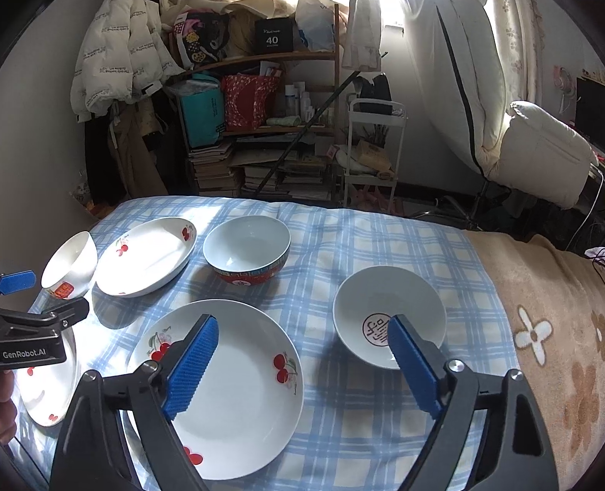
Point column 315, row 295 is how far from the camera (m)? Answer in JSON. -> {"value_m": 0.279}
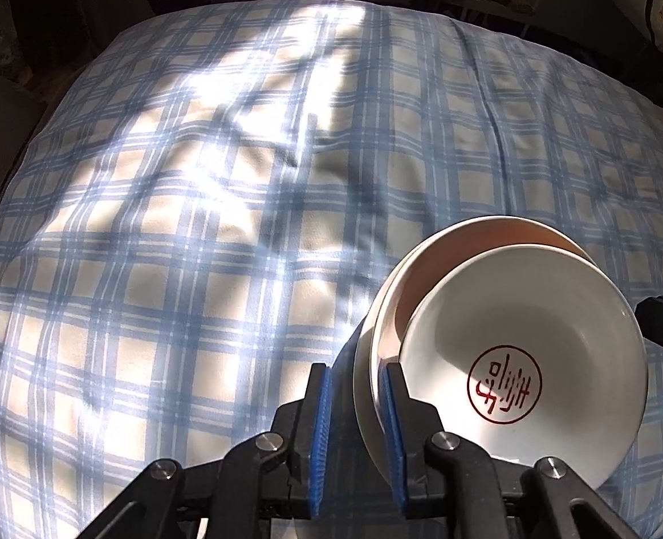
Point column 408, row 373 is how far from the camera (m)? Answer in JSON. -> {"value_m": 0.135}
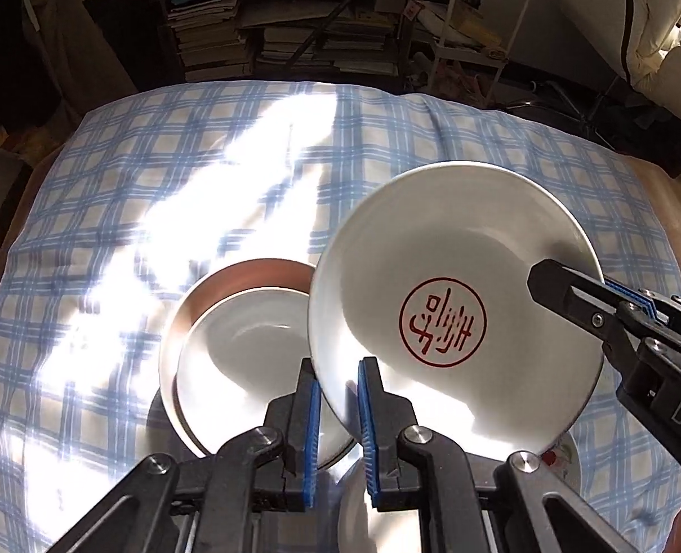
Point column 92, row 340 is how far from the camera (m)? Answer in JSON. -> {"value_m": 0.240}
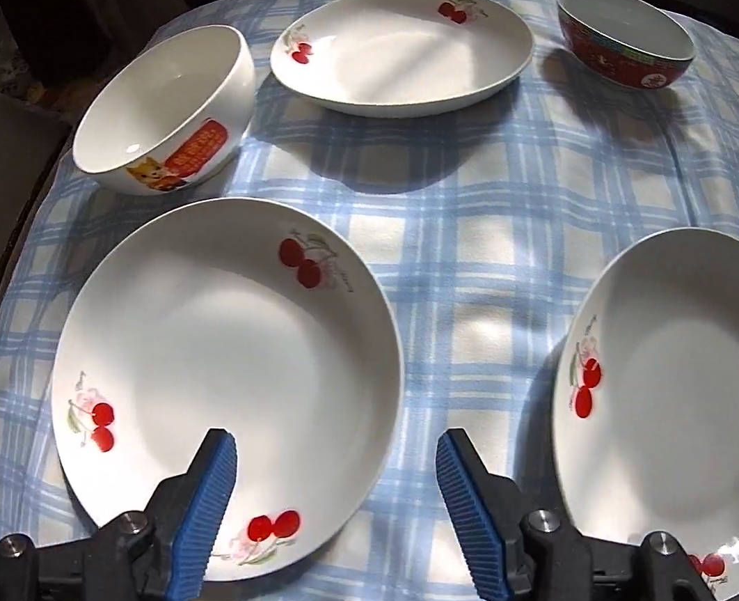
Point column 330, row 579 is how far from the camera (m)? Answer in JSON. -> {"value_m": 0.166}
